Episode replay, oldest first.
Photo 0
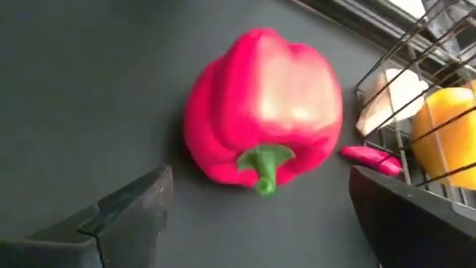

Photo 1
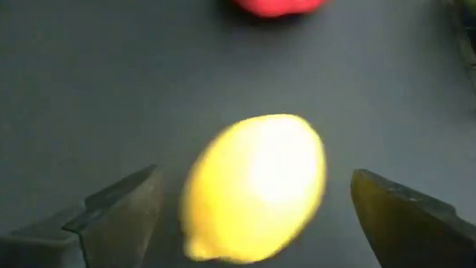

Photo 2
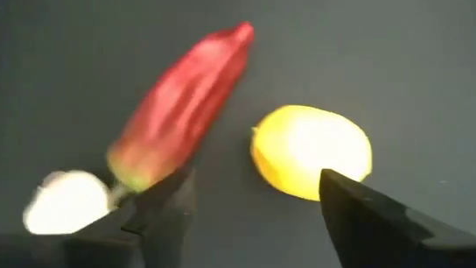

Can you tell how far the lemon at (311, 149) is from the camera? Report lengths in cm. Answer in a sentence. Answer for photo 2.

The lemon at (311, 149) sits about 15.2 centimetres away.

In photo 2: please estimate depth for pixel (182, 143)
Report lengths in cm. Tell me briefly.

Looks like 17.4 centimetres.

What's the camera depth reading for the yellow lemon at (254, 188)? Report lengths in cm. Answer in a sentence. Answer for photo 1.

That's 10.5 centimetres.

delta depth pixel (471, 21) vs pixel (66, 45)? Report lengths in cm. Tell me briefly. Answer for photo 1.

3.0 centimetres more distance.

